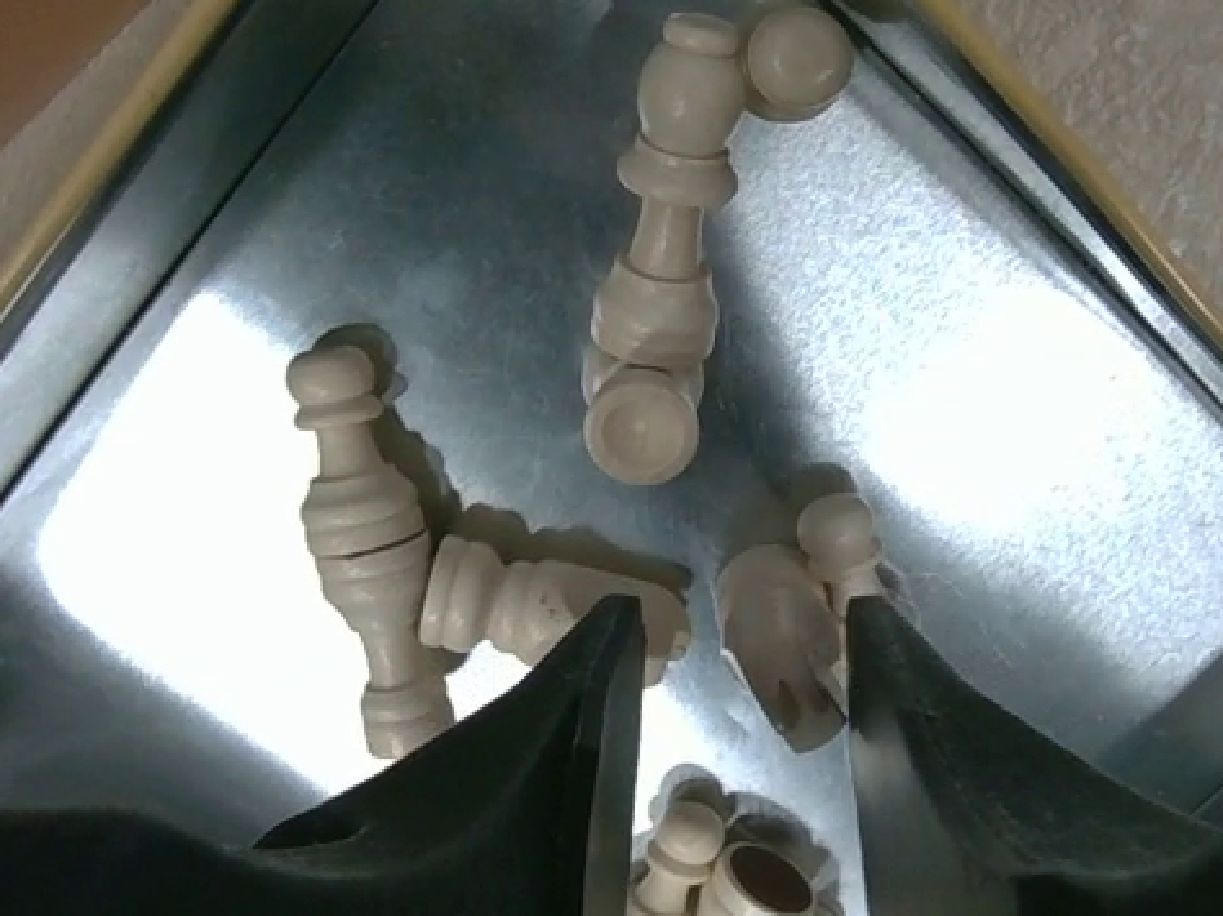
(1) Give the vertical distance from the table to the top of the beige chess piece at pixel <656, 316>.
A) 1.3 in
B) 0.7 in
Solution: A
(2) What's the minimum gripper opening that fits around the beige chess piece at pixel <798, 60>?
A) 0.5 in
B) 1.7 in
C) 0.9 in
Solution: A
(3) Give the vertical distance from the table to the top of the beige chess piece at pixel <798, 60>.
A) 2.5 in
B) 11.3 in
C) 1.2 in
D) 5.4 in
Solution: C
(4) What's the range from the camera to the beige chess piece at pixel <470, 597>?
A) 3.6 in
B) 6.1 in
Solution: B
